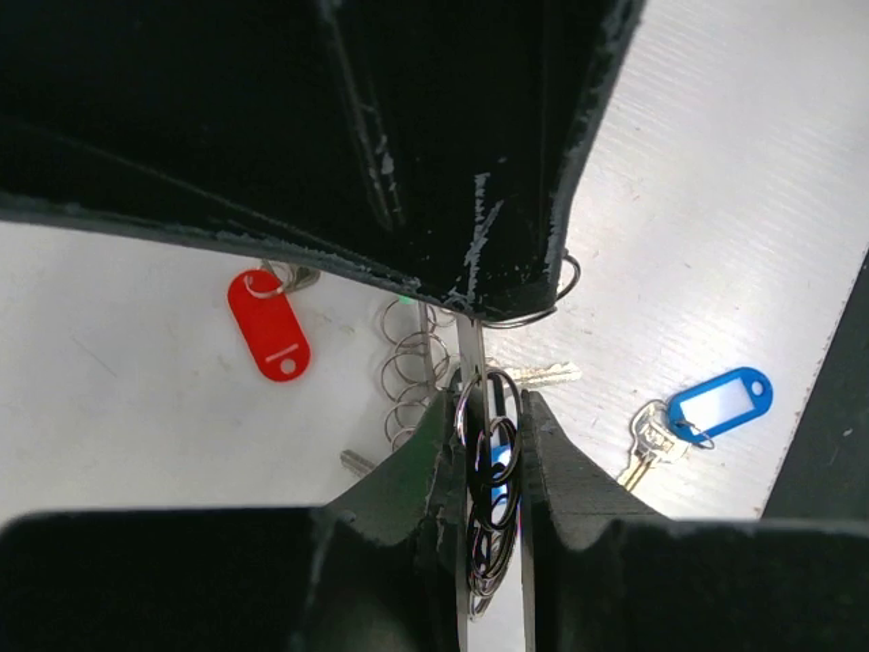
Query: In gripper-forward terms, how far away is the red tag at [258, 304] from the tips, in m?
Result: 0.090 m
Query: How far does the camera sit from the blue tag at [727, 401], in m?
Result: 0.256 m
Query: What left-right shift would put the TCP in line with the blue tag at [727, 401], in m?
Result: 0.098 m to the right
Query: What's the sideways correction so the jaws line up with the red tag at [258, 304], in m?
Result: 0.106 m to the left
